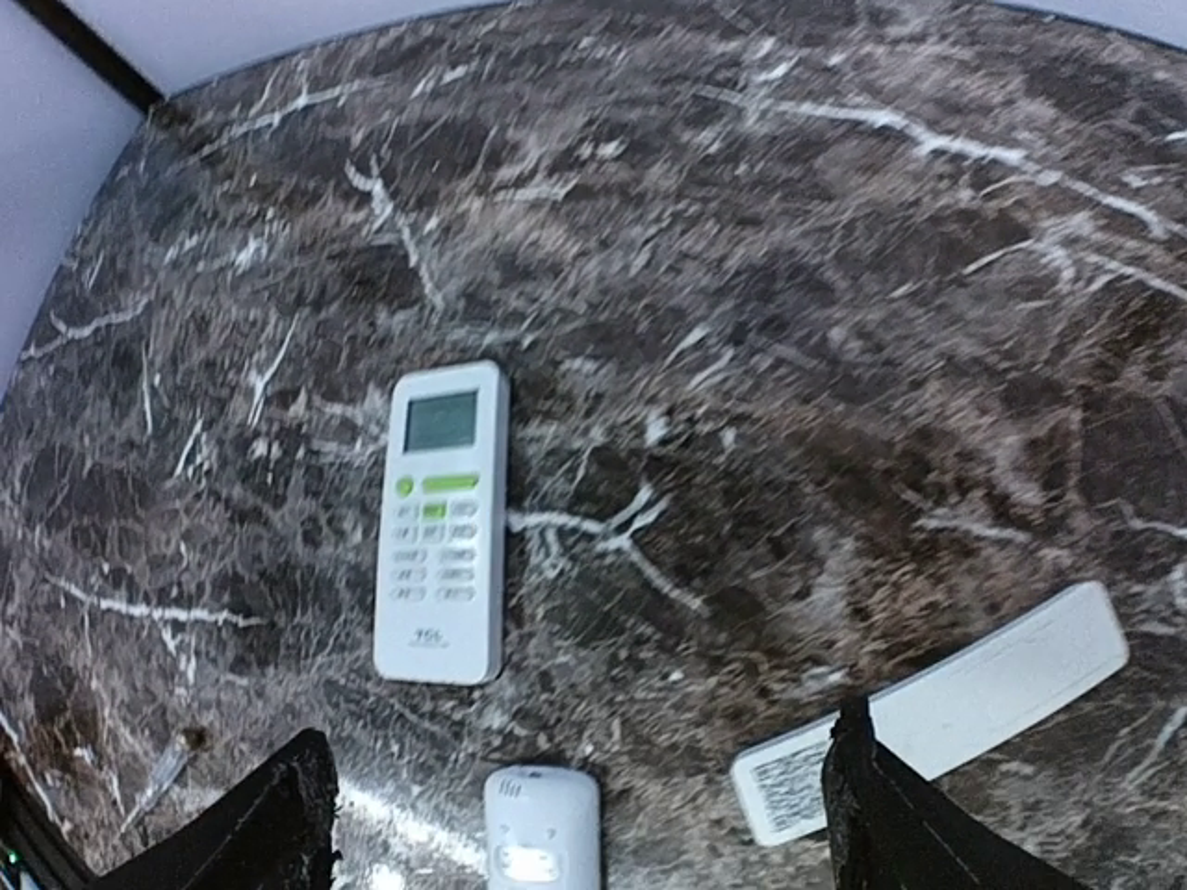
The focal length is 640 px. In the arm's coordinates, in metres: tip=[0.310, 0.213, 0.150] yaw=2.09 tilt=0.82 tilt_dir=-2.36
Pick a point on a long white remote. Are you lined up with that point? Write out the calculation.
Long white remote: pixel (438, 579)
Where the gripper would land if lowered straight down: (684, 704)
Error right in the picture ≈ -0.097 m
Error up in the picture ≈ 0.051 m
Picture right, in the arm's axes = (cos(yaw), sin(yaw)) = (cos(2.09), sin(2.09)) = (-0.496, 0.868)
Picture up, in the arm's axes = (-sin(yaw), cos(yaw)) = (-0.868, -0.496)
Move = error right × picture right + error up × picture up = -0.097 × (-0.496, 0.868) + 0.051 × (-0.868, -0.496) = (0.004, -0.109) m
Target = tip + move = (0.310, 0.213) + (0.004, -0.109) = (0.314, 0.104) m
Length of the move = √(0.004² + (-0.109)²) = 0.109 m
Lined up (within 0.02 m)? 0.109 ≥ 0.02, so no
